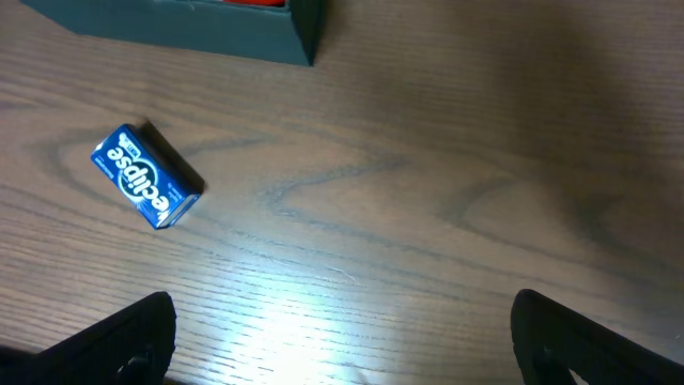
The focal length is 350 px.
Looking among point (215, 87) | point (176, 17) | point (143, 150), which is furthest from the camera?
point (215, 87)

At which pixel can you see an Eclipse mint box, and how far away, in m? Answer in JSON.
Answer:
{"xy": [146, 174], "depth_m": 0.252}

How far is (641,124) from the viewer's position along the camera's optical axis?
0.253 m

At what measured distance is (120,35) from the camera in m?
0.272

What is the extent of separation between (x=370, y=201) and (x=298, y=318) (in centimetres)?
10.4

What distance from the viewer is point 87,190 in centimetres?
28.0

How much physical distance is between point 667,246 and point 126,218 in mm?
409

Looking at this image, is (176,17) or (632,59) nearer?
(176,17)

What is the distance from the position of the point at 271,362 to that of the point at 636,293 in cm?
27.2

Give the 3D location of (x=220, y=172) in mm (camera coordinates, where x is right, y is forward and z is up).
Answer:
(-93, 273, 14)

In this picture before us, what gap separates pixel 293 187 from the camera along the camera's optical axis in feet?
0.880

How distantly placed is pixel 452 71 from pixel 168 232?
0.255 m

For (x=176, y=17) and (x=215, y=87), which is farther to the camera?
(x=215, y=87)

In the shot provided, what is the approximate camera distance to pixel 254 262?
0.268 meters

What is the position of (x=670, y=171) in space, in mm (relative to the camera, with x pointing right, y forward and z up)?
(242, 250, 14)

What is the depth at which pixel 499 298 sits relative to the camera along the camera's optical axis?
10.01 inches

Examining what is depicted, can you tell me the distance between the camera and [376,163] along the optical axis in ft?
0.870

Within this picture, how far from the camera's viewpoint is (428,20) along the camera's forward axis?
0.878 feet
